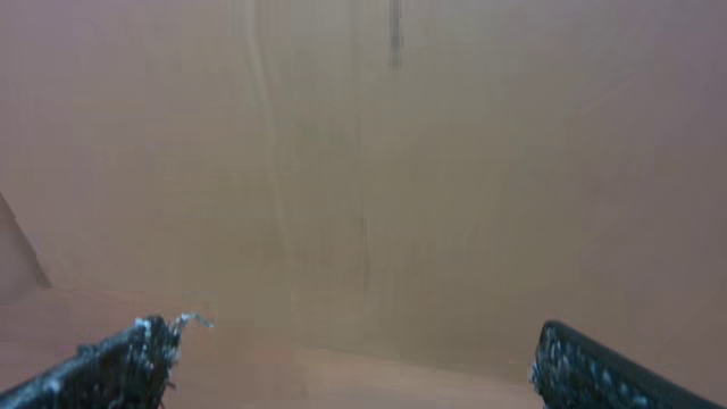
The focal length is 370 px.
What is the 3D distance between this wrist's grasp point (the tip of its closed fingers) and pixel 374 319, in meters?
0.58

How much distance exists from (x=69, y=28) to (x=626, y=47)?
745 millimetres

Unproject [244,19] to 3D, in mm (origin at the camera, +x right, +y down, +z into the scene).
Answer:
(-150, -237, 475)

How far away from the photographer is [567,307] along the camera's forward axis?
52.8 centimetres

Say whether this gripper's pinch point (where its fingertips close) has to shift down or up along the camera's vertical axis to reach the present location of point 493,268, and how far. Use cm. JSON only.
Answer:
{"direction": "down", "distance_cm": 6.1}

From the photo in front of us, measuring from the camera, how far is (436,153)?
0.48m

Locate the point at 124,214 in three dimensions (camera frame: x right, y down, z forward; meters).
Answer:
(-0.456, 0.022, 0.706)

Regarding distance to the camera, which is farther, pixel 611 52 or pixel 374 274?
pixel 374 274

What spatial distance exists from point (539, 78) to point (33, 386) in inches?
18.30

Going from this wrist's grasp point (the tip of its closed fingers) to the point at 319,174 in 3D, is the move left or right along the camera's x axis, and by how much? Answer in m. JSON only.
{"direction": "left", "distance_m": 0.060}

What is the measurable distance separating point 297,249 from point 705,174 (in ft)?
1.80

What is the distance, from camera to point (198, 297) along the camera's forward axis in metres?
0.75

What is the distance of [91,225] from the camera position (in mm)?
751

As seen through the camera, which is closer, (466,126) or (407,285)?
(466,126)

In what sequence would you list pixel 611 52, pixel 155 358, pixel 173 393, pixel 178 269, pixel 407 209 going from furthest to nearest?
pixel 178 269 → pixel 173 393 → pixel 407 209 → pixel 611 52 → pixel 155 358

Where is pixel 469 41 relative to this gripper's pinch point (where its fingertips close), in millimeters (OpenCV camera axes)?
(124, -217, 320)

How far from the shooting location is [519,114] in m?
0.43

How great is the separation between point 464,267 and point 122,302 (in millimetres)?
775

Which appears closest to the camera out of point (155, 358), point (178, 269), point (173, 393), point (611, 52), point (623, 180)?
point (155, 358)

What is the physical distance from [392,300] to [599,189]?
342mm

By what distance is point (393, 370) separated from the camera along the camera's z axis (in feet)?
2.23

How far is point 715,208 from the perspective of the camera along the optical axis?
1.370 feet

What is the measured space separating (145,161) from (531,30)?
0.61m

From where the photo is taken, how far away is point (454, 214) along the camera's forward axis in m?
0.51

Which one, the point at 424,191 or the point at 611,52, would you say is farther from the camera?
the point at 424,191

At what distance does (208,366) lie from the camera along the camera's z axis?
711 mm

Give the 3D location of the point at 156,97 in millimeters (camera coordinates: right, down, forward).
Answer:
(-315, -163, 566)
